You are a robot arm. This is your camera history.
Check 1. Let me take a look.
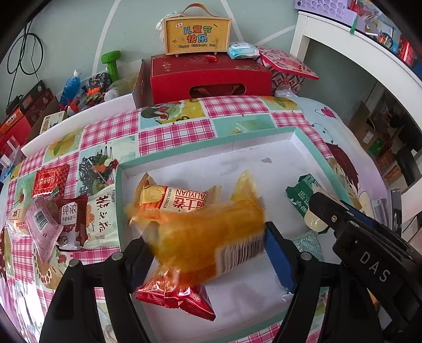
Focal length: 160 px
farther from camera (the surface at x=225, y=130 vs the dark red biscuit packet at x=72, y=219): the surface at x=225, y=130
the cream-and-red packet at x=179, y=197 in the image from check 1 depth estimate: 15.8 centimetres
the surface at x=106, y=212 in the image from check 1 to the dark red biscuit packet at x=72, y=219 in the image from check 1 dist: 5.6 centimetres
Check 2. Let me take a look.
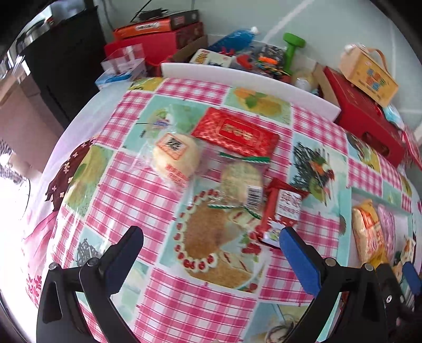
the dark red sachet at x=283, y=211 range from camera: 16.4 centimetres
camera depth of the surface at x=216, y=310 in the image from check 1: 13.4 centimetres
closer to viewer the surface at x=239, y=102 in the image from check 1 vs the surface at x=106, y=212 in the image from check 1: the surface at x=106, y=212 in the image from check 1
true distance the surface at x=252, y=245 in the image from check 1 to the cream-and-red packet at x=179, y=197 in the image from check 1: 8.8 centimetres
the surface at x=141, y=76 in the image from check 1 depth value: 36.9 centimetres
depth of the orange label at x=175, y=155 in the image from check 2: 16.9 centimetres
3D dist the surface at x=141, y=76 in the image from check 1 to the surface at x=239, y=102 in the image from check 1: 30.6 centimetres
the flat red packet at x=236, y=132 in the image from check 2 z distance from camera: 21.8 centimetres
